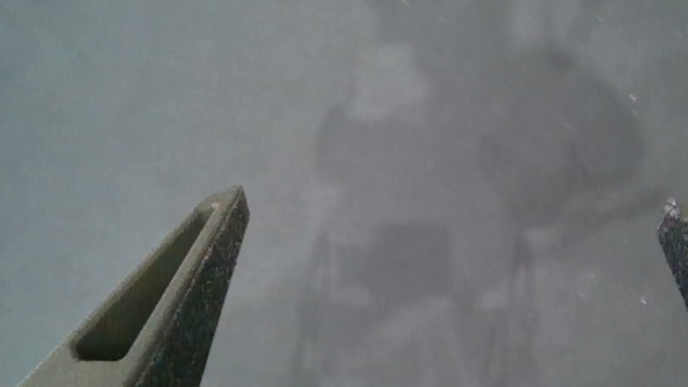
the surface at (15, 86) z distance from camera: 294 mm
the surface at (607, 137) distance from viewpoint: 240 mm
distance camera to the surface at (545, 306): 277 mm
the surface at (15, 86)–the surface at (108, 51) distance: 57 mm
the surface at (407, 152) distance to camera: 264 mm
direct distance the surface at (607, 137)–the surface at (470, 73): 72 mm
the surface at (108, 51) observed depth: 277 mm
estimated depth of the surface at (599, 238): 258 mm
